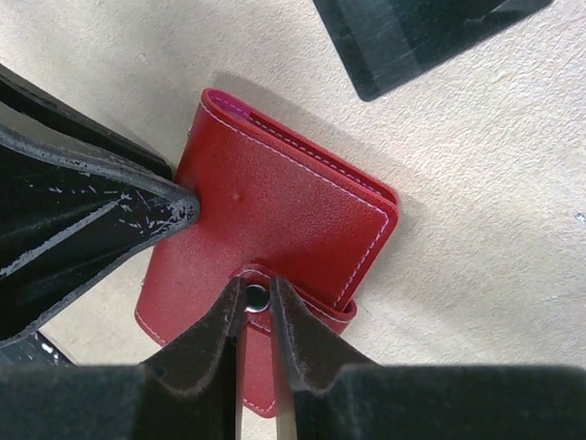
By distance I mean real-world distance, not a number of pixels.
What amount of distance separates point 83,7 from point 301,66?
3.62 inches

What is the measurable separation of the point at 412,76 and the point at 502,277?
6.6cm

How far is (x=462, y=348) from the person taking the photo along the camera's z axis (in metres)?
0.15

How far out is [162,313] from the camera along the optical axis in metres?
0.18

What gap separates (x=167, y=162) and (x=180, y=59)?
3.9 cm

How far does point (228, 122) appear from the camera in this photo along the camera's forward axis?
0.476 feet

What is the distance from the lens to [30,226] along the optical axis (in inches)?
4.54

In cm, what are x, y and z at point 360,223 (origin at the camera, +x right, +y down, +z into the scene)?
(2.0, 0.1, 13.8)

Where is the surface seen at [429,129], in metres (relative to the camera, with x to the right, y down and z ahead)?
(0.040, -0.026, 0.135)

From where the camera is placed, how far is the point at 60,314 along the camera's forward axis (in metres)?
0.24

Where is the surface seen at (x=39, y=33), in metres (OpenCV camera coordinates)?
(-0.105, -0.077, 0.182)

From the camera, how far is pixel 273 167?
0.14 metres

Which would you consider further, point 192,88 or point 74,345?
point 74,345

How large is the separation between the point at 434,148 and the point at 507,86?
2.4cm

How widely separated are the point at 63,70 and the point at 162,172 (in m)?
0.07

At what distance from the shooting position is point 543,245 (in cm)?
13.3

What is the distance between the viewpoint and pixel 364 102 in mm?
140

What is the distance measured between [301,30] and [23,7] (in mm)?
124

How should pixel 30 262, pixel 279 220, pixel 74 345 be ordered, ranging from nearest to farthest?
pixel 30 262
pixel 279 220
pixel 74 345

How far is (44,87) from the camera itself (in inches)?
7.49

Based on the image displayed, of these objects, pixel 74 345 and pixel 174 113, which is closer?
pixel 174 113

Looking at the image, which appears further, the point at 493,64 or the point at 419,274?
the point at 419,274

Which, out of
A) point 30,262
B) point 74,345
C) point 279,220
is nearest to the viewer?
point 30,262
